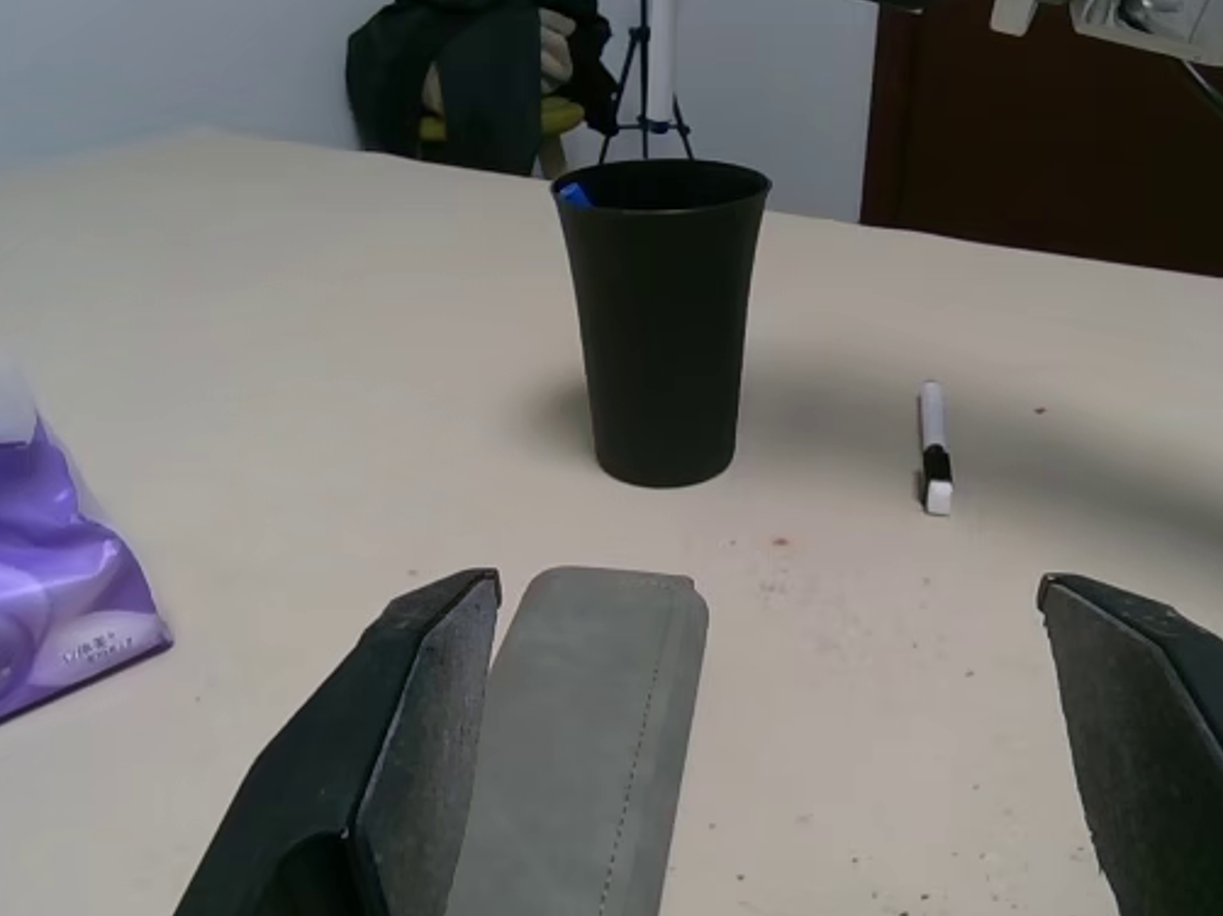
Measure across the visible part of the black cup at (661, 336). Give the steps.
Actual size ≈ 13.2 cm
Edge pixels: (661, 162), (661, 486)
Size in the image = 486 − 162 = 324 px
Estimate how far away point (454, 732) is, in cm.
10.1
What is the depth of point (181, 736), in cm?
27.4
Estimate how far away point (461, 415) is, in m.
0.448
